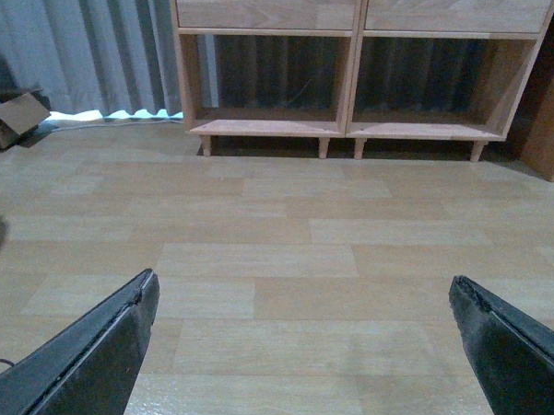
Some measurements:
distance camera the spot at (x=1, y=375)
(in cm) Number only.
6.2
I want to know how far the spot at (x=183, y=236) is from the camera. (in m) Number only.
0.977
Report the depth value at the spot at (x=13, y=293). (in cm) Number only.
78.6
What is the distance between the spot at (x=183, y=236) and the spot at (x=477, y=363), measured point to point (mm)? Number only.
936
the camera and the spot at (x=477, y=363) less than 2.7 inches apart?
No.
